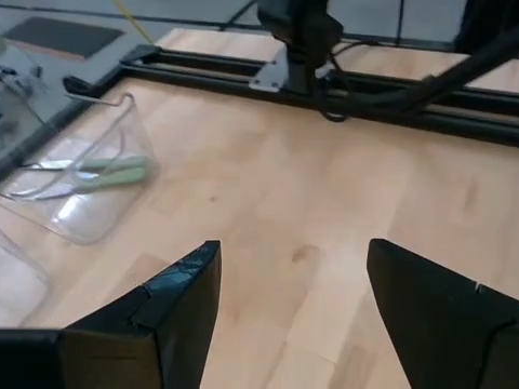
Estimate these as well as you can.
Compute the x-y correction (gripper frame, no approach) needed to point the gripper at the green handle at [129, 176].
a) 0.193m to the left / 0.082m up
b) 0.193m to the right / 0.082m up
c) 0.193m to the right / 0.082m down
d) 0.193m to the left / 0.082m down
d)
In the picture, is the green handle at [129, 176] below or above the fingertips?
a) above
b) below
a)
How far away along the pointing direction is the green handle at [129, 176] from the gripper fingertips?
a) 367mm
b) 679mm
a)
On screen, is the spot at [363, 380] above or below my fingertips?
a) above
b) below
b)
